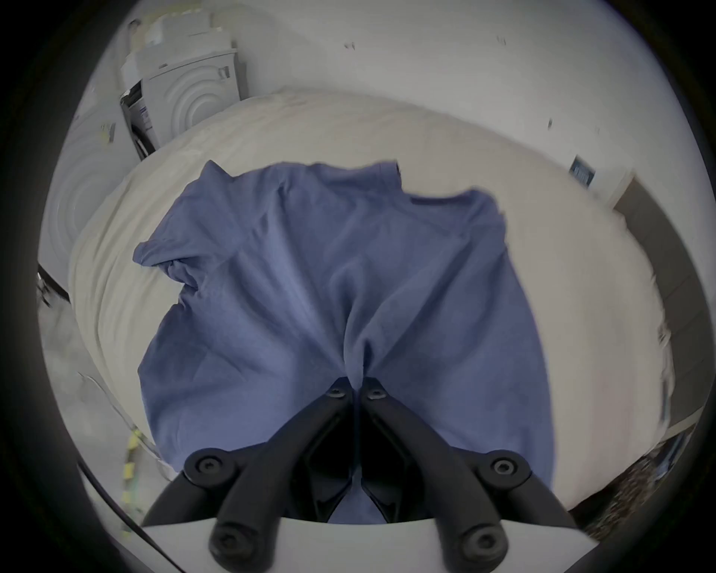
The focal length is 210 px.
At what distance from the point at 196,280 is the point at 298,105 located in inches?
26.47

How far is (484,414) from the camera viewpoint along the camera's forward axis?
0.424 ft

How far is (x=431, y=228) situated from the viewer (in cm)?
20.9

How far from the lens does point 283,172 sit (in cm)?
22.7

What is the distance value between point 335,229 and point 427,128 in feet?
1.440

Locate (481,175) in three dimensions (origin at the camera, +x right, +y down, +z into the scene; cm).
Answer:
(21.7, -19.6, 29.8)

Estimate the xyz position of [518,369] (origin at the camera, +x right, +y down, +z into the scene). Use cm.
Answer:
(14.6, 7.5, 14.7)

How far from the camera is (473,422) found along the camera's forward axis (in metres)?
0.126

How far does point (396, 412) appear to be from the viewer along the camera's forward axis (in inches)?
3.15

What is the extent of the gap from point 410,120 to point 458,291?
0.526 metres

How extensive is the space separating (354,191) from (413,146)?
20.7 cm

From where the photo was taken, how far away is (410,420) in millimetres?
73

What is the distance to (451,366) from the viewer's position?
146mm

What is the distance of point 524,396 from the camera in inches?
5.31

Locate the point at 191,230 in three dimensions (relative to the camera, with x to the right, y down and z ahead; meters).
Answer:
(-0.183, -0.062, 0.179)

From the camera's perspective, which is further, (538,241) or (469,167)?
(469,167)

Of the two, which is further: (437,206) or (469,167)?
(469,167)

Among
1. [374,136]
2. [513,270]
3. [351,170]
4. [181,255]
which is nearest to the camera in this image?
[181,255]

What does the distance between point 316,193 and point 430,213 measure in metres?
0.132

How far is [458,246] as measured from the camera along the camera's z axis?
19.5 centimetres

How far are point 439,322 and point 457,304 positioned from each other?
2.6 centimetres

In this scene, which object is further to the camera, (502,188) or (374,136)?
(374,136)

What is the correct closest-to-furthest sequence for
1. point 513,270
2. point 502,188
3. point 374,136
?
point 513,270, point 502,188, point 374,136
